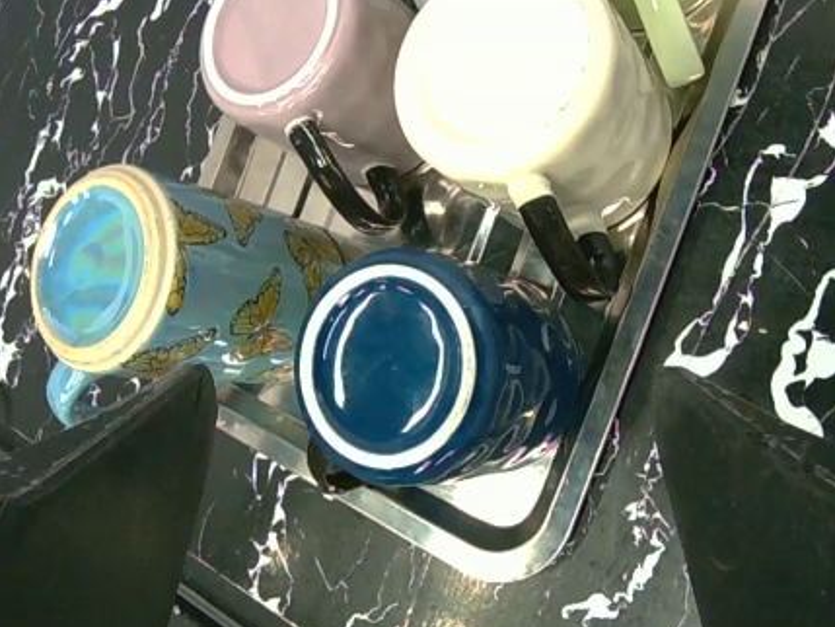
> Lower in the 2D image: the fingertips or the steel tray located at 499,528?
the steel tray located at 499,528
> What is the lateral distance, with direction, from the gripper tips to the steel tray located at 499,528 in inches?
right by 1.1 inches
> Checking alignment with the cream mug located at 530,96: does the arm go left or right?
right
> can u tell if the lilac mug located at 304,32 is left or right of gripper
left
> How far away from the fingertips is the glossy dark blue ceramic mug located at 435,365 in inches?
approximately 4.1 inches
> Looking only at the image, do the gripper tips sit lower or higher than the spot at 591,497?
higher
